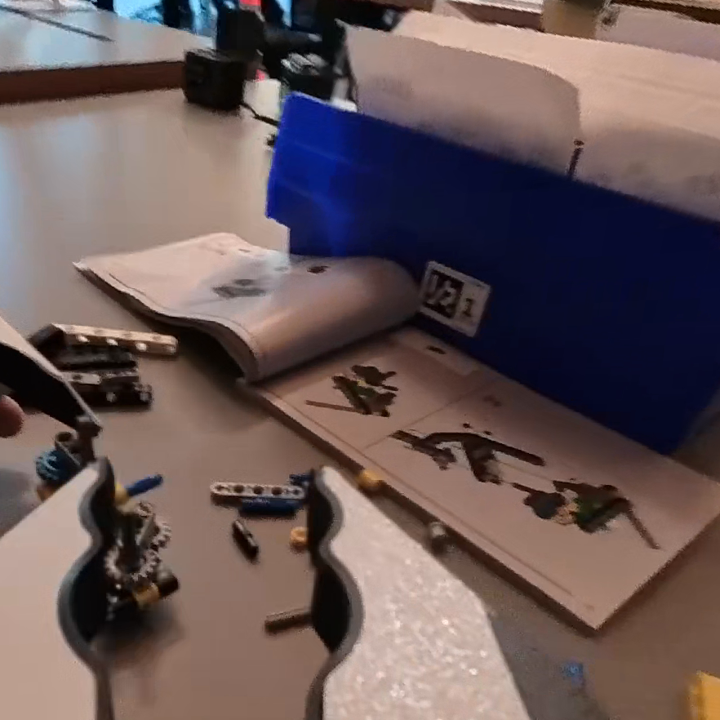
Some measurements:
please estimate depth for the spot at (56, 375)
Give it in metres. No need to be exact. about 0.23 metres
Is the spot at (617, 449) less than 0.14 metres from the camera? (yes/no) no
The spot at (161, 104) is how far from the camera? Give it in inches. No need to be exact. about 33 inches
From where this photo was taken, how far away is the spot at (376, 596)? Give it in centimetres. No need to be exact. about 9 centimetres
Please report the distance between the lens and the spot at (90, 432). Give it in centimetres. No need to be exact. about 23 centimetres
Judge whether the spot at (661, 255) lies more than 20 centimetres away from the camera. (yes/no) yes
